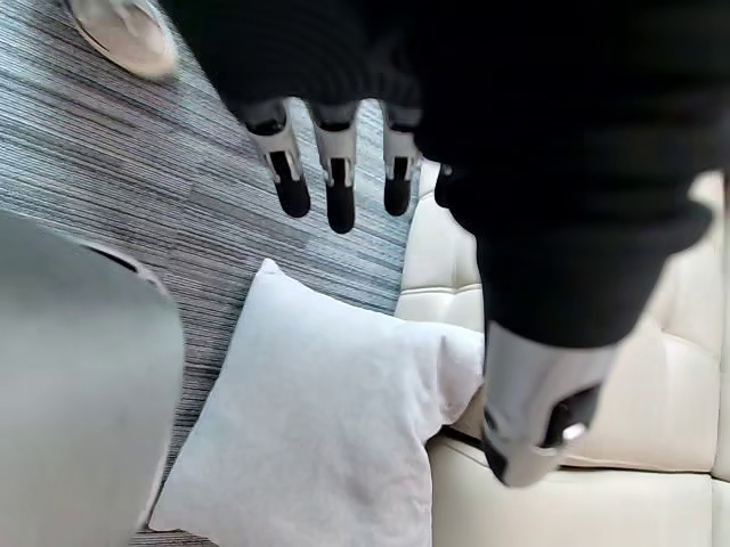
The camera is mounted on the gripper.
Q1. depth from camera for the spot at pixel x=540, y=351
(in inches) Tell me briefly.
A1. It's roughly 2.8 in from the lens.

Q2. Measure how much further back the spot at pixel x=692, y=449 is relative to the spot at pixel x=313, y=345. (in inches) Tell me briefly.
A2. Just about 5.4 in.

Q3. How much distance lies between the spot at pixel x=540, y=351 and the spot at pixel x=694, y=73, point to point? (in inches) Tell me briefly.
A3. Somewhere around 1.9 in.

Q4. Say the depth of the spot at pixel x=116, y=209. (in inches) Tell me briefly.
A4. About 19.1 in.

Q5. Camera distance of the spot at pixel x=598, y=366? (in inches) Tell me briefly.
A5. That's 2.7 in.

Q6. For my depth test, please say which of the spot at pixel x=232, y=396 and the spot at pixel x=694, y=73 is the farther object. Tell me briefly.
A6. The spot at pixel x=232, y=396 is further.

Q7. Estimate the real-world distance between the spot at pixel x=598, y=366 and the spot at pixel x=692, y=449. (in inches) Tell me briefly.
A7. Close to 29.3 in.

